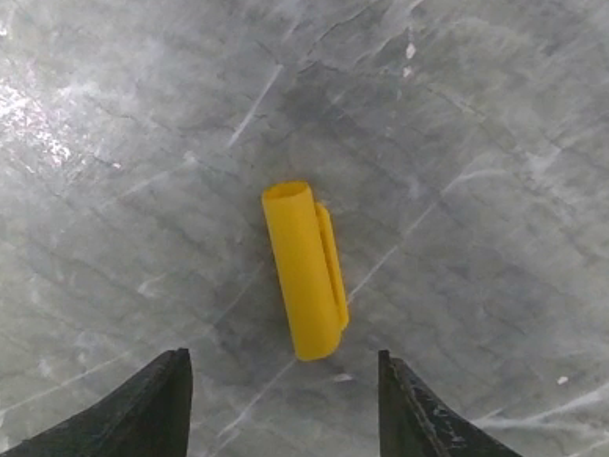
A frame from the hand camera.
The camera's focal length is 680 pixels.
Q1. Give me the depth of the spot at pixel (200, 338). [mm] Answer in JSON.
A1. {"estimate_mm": 168}

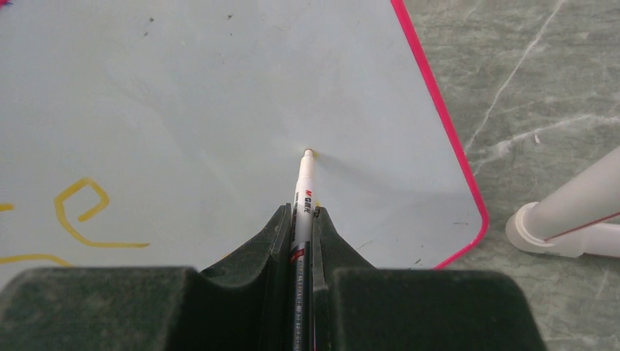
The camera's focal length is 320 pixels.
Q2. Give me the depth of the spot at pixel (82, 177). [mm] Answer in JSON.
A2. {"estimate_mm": 157}

